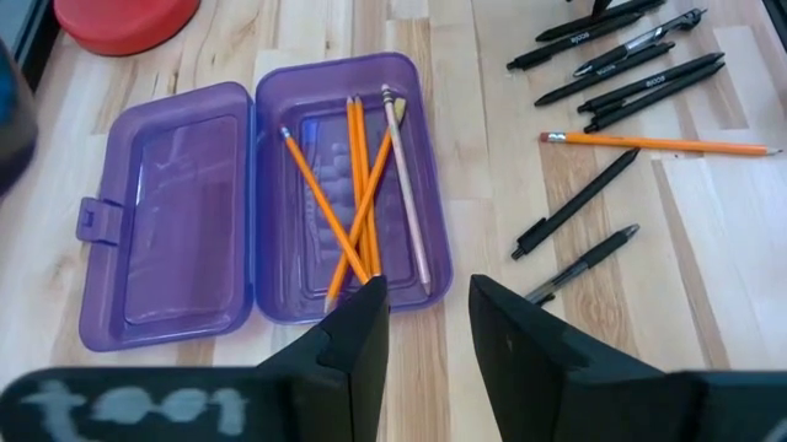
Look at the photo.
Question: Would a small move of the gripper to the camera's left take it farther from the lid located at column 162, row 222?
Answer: no

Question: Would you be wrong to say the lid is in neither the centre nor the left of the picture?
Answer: yes

